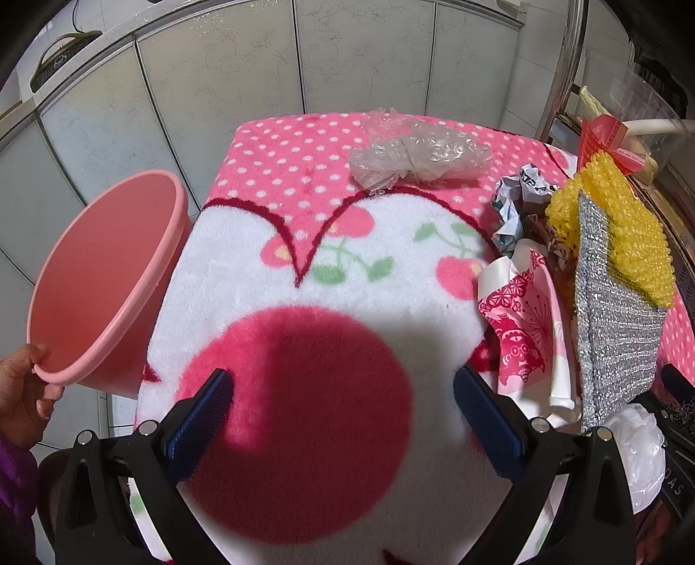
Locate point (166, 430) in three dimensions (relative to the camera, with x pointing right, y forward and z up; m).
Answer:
(-0.058, 0.063, -0.043)

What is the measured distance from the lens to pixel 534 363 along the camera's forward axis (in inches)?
3.85

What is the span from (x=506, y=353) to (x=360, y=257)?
0.291ft

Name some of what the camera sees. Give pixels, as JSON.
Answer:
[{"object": "silver cloth", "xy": [613, 343]}, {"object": "pink bucket", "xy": [104, 278]}, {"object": "crumpled clear wrapper", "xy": [417, 152]}]

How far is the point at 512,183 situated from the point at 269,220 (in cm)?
14.8

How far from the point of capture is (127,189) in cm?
20.5

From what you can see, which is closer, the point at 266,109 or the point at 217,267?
the point at 217,267

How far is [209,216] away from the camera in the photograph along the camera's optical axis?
0.155 meters

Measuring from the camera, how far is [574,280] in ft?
0.279

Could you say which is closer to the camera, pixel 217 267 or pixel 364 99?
pixel 217 267

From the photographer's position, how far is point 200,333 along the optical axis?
118 millimetres

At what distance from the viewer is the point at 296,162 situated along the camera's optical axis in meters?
0.189

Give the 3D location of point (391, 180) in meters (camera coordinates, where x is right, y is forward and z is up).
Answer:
(0.029, 0.159, 0.074)

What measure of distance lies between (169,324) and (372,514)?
0.428 feet

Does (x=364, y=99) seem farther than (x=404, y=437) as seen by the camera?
Yes

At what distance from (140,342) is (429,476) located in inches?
7.06

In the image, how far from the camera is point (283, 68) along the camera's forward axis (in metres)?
0.486

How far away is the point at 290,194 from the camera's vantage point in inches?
6.72
